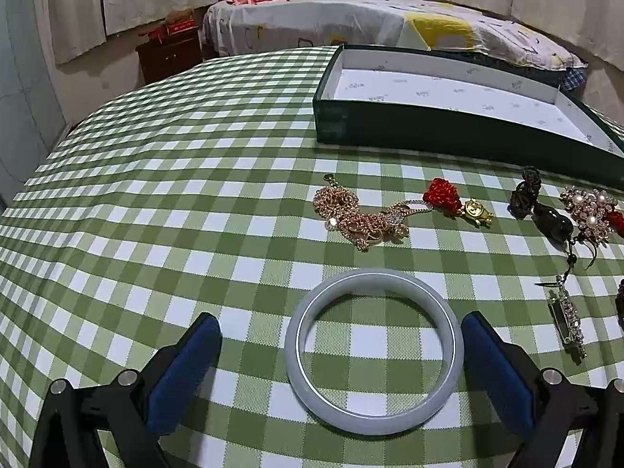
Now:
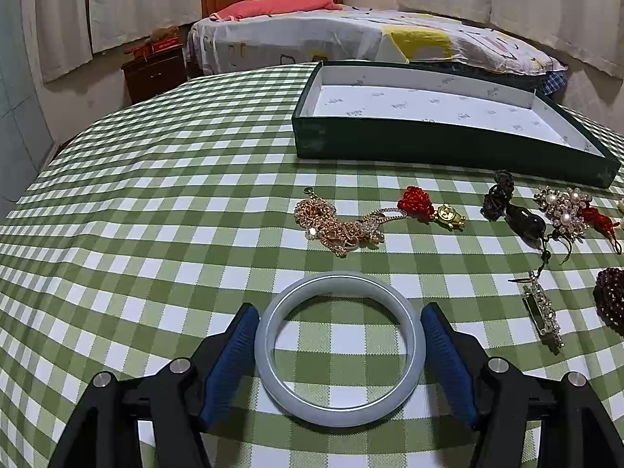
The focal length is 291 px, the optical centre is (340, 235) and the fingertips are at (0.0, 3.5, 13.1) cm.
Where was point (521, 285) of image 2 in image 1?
[547, 289]
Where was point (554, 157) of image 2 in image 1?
[579, 156]
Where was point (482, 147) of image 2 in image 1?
[507, 141]
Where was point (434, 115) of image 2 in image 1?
[458, 105]
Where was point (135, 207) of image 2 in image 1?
[144, 190]
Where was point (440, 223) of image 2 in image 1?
[467, 219]
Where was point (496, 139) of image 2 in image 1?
[521, 133]
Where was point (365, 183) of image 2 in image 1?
[389, 172]
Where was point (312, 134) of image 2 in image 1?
[333, 118]
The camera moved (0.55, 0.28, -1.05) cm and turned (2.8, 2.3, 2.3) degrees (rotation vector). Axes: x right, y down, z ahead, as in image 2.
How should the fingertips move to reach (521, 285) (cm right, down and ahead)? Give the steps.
In image 1: (547, 289)
Lens distortion: too large to triangulate
Estimated depth ≈ 13.7 cm
Right of the camera ≈ 10.0 cm
Down from the camera ≈ 2.8 cm
From the fingertips = (right, down, depth) − fingertips = (10.0, 2.8, 13.7) − (0.0, 3.5, 13.1) = (10.0, -0.7, 0.6) cm
Between the fingers? no
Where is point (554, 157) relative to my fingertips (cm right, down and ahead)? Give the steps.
In image 1: (579, 156)
Lens distortion: too large to triangulate
Estimated depth ≈ 19.8 cm
Right of the camera ≈ 18.8 cm
Down from the camera ≈ -6.8 cm
From the fingertips = (right, down, depth) − fingertips = (18.8, -6.8, 19.8) − (0.0, 3.5, 13.1) = (18.8, -10.3, 6.7) cm
Between the fingers? no
